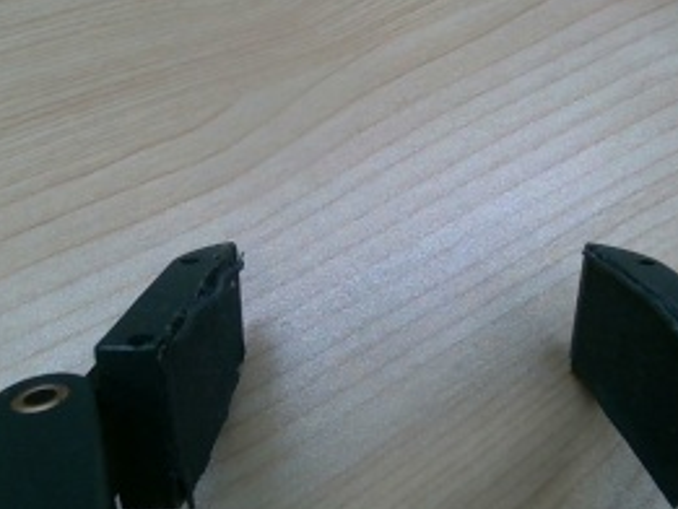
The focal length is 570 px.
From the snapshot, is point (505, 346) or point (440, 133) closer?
point (505, 346)

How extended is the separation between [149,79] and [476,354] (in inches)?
4.17

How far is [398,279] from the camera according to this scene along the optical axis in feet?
0.378

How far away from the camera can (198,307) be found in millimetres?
75

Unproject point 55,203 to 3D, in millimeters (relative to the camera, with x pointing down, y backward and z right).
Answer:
(-11, -127, -63)

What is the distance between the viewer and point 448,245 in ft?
0.389

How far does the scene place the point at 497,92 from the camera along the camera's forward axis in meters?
0.140

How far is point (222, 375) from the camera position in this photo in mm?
84

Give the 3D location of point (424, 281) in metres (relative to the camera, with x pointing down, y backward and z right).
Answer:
(0.006, -0.115, 0.018)

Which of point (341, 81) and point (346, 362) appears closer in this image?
point (346, 362)

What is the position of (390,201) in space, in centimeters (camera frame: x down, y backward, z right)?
(-1.2, -12.4, 1.2)

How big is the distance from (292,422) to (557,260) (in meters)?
0.063

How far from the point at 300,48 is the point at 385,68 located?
0.94 inches

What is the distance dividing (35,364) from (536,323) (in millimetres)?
97

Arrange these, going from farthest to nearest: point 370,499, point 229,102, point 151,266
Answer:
point 229,102 → point 151,266 → point 370,499

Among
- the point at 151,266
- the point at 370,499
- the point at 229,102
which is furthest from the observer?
the point at 229,102

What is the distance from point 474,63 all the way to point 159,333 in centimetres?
11.3

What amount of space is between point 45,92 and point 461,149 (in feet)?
0.344

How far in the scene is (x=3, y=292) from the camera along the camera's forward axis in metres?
0.116

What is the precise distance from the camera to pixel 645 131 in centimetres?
13.3

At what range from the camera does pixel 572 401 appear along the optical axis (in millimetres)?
102

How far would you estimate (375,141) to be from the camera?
0.133 metres
